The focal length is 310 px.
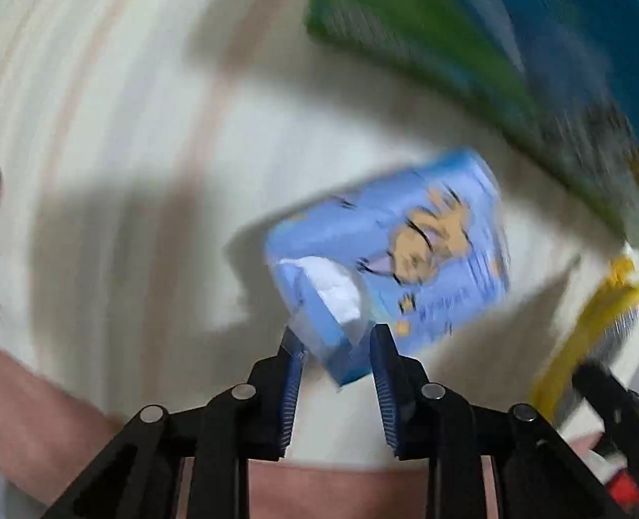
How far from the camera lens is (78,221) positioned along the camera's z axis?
138mm

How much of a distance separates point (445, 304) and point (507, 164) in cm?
11.5

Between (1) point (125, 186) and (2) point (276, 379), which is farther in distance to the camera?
(1) point (125, 186)

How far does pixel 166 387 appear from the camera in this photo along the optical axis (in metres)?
0.169

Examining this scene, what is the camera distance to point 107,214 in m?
0.141

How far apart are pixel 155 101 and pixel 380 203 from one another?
0.416ft

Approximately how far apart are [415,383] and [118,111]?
18.4cm

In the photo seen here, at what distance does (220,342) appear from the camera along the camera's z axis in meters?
0.168

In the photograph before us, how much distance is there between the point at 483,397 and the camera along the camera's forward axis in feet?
0.718

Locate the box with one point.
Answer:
(557, 62)

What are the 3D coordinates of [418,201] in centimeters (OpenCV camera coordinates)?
(4.0, -2.3, 12.0)

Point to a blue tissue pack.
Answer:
[396, 258]

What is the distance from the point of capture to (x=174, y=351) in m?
0.165

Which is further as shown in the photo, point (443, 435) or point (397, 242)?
point (397, 242)

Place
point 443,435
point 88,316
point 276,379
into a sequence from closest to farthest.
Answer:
1. point 443,435
2. point 276,379
3. point 88,316

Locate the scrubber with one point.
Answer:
(587, 339)

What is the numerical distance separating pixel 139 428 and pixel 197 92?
0.150 metres

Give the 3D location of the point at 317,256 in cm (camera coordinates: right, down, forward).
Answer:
(-0.1, -0.1, 11.6)

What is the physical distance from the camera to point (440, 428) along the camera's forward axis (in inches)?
2.24

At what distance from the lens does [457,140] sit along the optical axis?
161 mm
